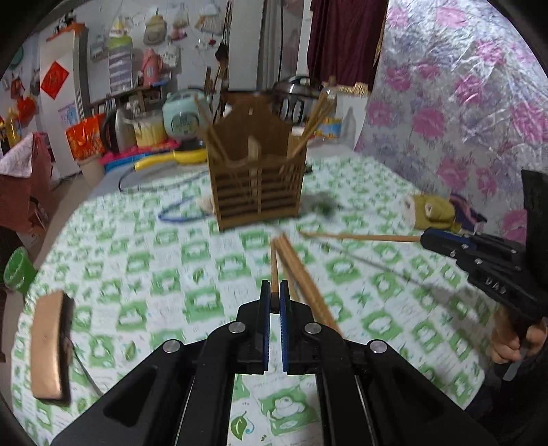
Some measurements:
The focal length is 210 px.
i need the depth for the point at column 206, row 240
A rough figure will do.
Close to 31 cm.
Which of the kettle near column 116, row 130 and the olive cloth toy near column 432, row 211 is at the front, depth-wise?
That's the olive cloth toy.
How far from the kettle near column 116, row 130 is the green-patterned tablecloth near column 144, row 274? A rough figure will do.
85 cm or so.
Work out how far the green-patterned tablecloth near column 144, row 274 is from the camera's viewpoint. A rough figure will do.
25 cm.
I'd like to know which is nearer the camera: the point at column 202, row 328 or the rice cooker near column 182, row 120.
The point at column 202, row 328 is closer.
